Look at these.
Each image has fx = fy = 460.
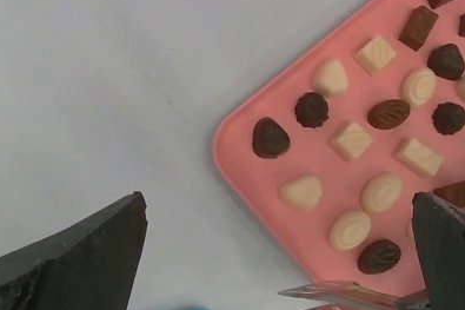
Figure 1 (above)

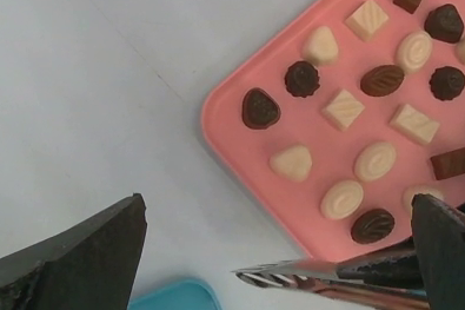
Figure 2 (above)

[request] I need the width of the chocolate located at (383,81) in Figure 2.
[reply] Around 3.4 centimeters.
